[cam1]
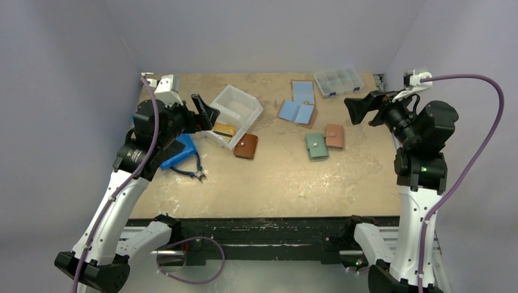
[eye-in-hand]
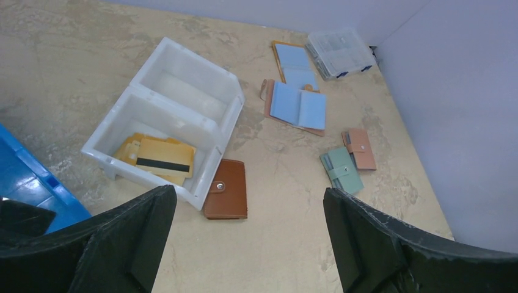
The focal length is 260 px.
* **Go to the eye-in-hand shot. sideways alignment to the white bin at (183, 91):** 0.148 m left
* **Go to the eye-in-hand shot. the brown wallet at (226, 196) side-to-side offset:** 0.056 m left
